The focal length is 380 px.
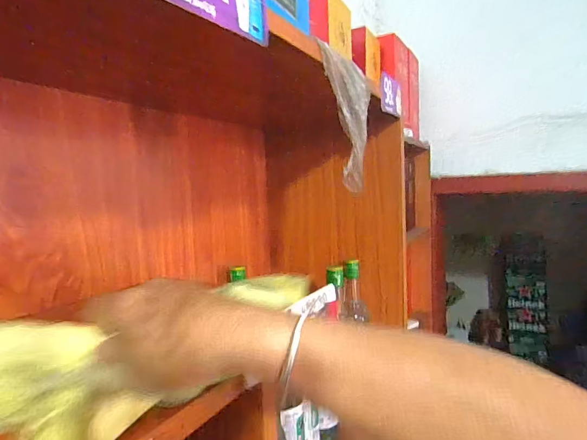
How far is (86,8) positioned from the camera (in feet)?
1.459

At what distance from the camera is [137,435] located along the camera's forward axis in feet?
0.662

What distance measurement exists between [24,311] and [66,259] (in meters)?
0.070

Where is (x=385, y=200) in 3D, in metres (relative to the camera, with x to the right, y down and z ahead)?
(0.172, -0.037, 0.710)

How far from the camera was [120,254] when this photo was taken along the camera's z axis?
1.691ft

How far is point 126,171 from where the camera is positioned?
20.71 inches

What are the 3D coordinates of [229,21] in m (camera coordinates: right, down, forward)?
(-0.044, -0.136, 0.261)

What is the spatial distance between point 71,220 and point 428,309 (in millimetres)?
1336

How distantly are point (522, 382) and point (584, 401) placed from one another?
0.032 meters

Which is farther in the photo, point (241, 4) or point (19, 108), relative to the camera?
point (19, 108)

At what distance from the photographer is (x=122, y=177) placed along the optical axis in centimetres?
52.1

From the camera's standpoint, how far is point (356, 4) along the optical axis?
1.620 meters

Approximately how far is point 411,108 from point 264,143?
2.581 ft

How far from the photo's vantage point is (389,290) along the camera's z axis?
712 mm

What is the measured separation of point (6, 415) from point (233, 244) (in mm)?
513

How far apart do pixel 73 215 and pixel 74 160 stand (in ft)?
0.216

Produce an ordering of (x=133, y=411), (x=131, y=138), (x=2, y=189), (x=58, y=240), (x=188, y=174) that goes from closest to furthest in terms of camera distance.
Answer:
(x=133, y=411) → (x=2, y=189) → (x=58, y=240) → (x=131, y=138) → (x=188, y=174)

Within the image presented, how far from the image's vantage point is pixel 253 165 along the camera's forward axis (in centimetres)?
78.5

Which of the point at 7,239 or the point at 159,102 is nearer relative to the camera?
the point at 7,239

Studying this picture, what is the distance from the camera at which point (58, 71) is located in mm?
430

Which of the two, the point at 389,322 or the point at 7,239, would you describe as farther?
the point at 389,322

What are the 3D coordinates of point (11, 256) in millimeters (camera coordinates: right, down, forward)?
(-298, 39, 403)

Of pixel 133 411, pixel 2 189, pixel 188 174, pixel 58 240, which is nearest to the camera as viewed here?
pixel 133 411
